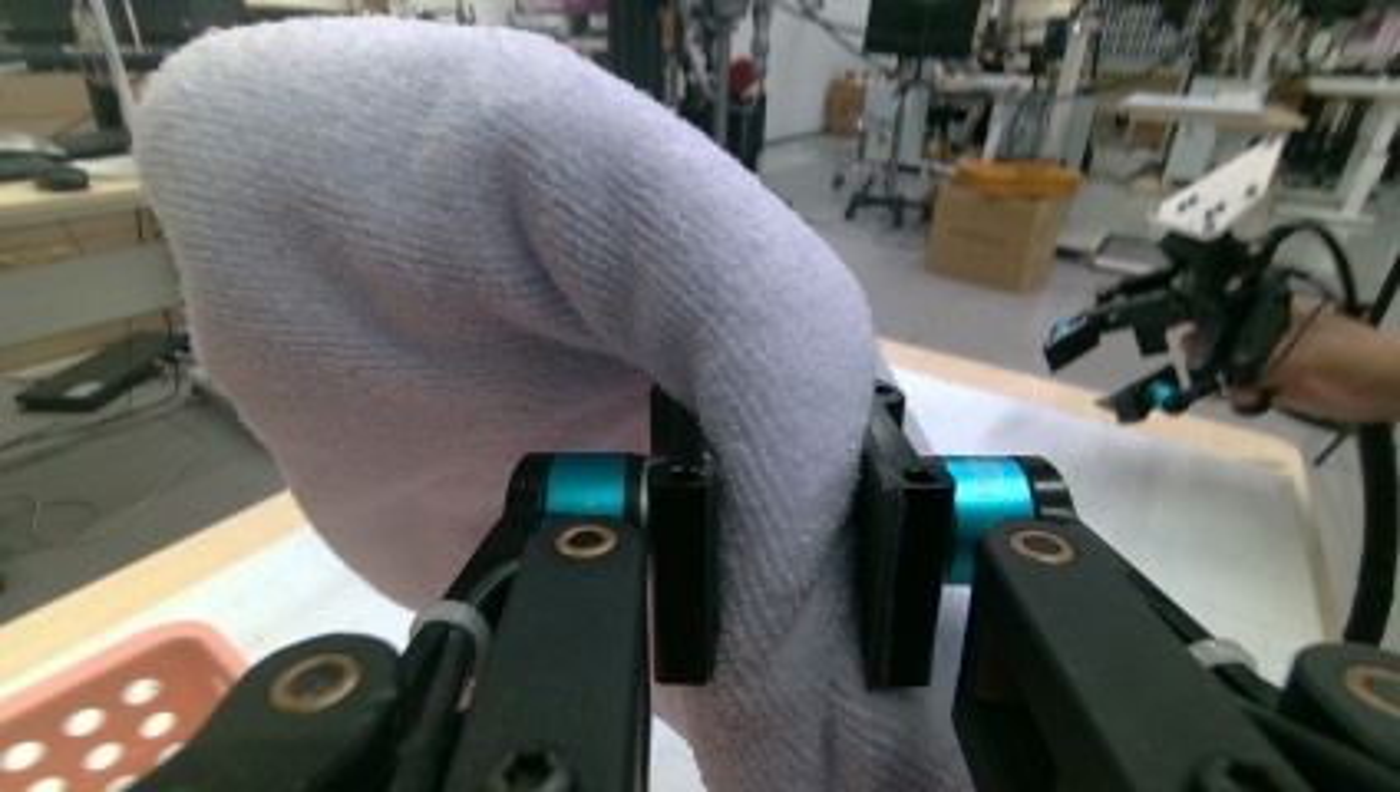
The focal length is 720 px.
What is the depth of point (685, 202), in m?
0.078
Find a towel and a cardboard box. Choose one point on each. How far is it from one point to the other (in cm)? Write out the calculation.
Towel: at (480, 252), depth ≈ 8.3 cm
Cardboard box: at (995, 232), depth ≈ 274.8 cm
Difference across the image ≈ 131.0 cm
Depth difference = 274.8 - 8.3 = 266.5 cm
Distance = √(difference across the image² + depth difference²) = √(131.0² + 266.5²) = 297.0 cm
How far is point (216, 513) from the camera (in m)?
1.434
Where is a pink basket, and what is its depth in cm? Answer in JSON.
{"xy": [110, 717], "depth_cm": 23.1}
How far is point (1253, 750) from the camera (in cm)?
4.6
